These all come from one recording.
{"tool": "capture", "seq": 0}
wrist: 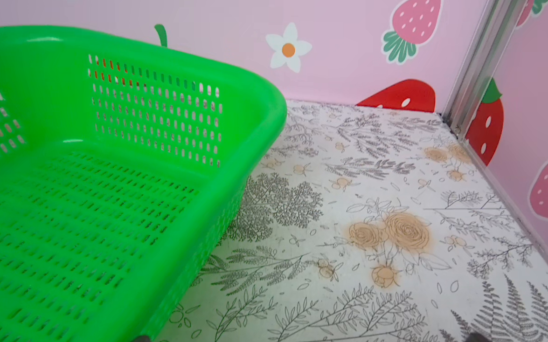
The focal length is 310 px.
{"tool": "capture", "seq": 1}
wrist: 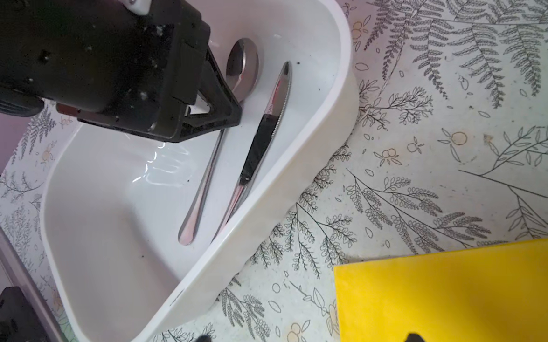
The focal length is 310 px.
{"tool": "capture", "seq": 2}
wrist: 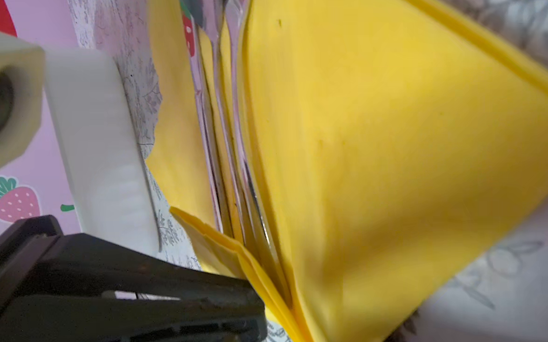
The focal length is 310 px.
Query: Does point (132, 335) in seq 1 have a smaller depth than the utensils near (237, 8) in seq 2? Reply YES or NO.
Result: NO.
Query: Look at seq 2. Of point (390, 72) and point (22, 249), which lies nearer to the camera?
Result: Point (390, 72).
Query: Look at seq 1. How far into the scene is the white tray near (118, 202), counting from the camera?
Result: 30.3cm.
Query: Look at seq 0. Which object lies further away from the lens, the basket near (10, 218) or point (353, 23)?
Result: Point (353, 23).
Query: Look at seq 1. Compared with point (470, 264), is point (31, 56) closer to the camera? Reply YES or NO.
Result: YES.
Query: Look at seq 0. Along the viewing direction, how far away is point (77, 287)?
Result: 22.1cm.
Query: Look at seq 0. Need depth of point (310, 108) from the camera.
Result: 43.4cm.
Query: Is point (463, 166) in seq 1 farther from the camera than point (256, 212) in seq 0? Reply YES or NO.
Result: NO.
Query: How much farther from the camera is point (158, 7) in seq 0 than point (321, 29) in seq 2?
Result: 35.3cm.
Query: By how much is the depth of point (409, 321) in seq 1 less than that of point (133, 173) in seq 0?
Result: 13.9cm.
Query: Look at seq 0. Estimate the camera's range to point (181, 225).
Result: 13.9cm.
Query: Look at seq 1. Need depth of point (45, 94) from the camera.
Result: 15.2cm.
